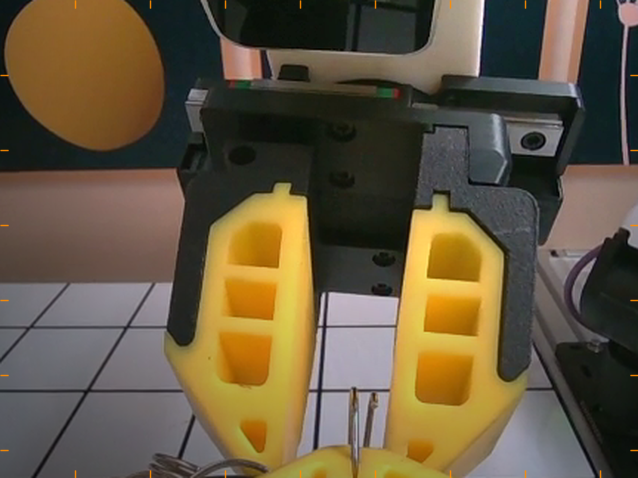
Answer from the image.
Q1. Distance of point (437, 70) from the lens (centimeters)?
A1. Depth: 14.8 centimeters.

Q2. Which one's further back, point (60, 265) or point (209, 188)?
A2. It's point (60, 265).

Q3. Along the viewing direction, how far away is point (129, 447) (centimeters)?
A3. Roughly 44.0 centimeters from the viewpoint.

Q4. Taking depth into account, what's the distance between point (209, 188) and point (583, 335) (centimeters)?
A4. They're about 51.5 centimeters apart.

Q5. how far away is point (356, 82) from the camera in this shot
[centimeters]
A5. It's roughly 15.6 centimeters from the lens.

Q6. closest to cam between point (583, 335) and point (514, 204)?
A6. Point (514, 204) sits closer.

